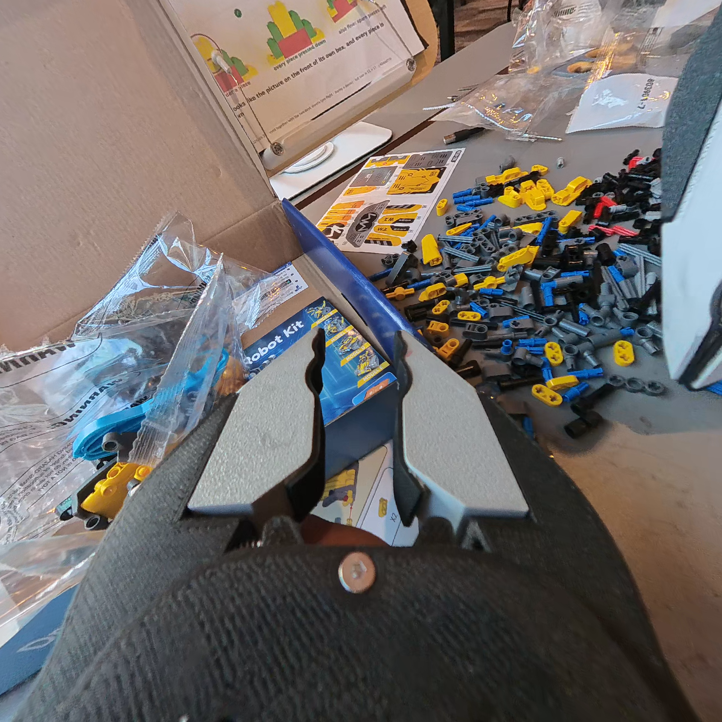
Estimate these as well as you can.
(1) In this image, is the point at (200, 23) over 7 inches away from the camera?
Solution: Yes
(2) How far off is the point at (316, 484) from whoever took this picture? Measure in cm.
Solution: That's 7.5 centimetres.
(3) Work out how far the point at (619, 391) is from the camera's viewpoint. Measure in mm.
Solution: It's 164 millimetres away.
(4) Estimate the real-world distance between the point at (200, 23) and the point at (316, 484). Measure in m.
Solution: About 0.417 metres.
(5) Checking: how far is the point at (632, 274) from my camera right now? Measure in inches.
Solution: Its depth is about 7.8 inches.
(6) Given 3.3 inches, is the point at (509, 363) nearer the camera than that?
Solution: No
